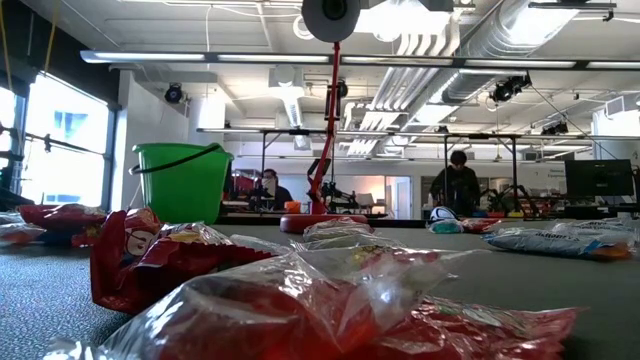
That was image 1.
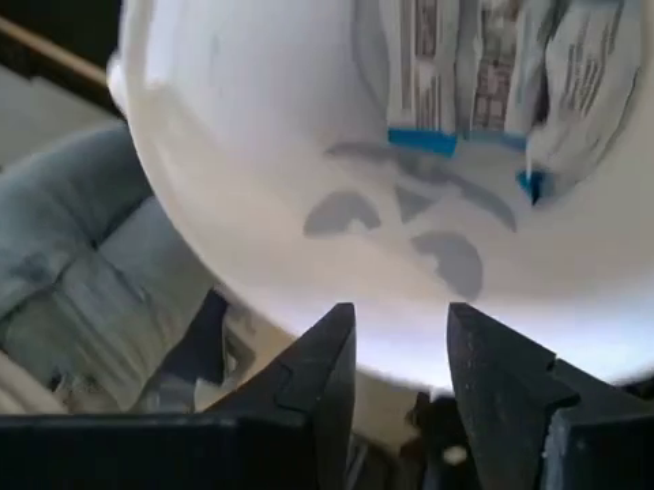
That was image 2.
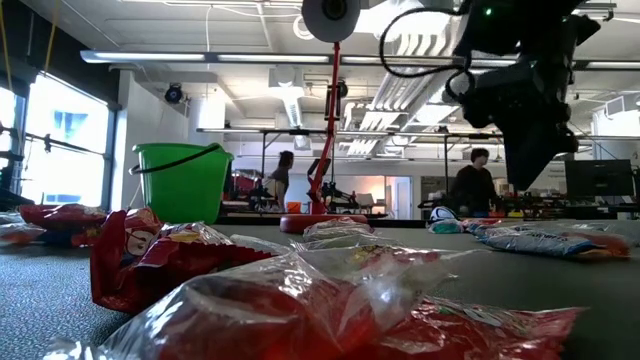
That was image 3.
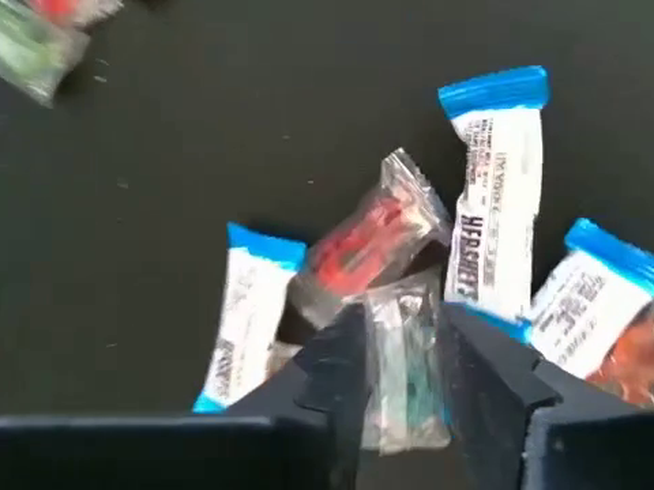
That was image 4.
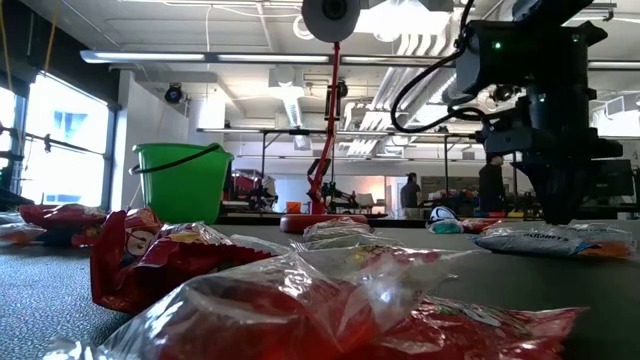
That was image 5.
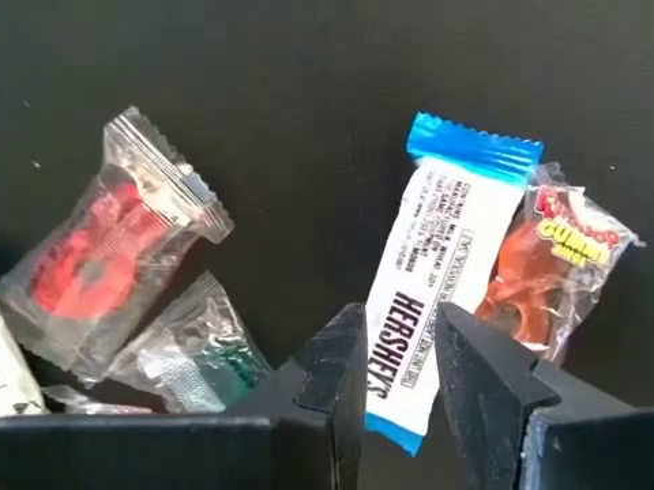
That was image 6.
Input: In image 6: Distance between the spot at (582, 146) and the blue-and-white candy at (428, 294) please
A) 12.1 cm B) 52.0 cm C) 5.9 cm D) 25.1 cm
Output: C)
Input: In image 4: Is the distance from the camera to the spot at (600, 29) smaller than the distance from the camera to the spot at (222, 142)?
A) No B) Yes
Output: B)
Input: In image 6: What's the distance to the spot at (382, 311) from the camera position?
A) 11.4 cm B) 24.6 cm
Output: A)
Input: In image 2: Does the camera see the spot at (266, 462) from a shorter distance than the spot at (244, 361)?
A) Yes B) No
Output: A)
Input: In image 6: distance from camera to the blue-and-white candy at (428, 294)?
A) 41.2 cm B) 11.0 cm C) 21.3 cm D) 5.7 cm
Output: B)
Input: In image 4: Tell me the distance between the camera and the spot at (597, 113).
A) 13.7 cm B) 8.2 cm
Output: A)
